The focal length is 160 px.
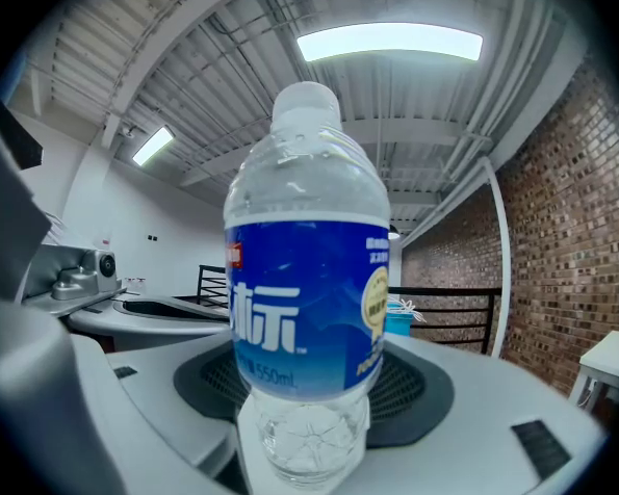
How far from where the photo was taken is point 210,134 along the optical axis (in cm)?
183.1

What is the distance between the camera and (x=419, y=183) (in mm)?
2504

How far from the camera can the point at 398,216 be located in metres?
4.052

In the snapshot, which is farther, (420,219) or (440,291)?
(420,219)

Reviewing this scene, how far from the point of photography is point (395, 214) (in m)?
3.964

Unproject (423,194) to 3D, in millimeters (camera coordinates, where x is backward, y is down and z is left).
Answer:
(-2708, -1088, -2331)

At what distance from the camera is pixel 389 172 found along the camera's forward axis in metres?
2.358

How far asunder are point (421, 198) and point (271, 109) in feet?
10.047

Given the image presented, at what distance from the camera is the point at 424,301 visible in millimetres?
2894

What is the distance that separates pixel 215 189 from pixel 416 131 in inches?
163.82

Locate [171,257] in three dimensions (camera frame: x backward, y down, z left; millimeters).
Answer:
(-2700, 192, 2929)

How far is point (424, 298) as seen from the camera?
9.579ft

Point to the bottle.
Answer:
(306,265)

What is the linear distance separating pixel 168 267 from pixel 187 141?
2.465 metres

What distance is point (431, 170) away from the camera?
189.5 cm

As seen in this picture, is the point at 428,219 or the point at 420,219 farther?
the point at 420,219

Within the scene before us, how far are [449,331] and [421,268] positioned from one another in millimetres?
1999

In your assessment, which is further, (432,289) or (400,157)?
(400,157)
